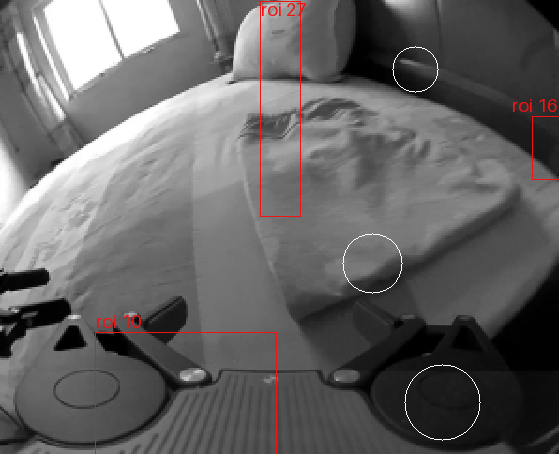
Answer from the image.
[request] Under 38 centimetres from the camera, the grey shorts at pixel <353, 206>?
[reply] Yes.
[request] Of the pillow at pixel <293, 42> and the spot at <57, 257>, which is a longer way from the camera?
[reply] pillow at pixel <293, 42>
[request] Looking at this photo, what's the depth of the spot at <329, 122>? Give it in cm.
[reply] 32.1
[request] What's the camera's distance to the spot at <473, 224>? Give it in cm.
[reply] 17.0
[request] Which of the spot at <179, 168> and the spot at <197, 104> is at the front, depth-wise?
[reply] spot at <179, 168>
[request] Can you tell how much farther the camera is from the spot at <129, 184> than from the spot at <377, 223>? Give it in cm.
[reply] 27.1
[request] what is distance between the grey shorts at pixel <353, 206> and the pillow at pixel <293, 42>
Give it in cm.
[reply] 61.1
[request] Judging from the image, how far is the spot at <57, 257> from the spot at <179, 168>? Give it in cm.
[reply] 30.5
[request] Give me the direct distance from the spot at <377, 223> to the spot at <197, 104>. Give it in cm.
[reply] 84.2
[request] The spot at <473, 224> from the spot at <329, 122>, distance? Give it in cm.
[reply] 22.9
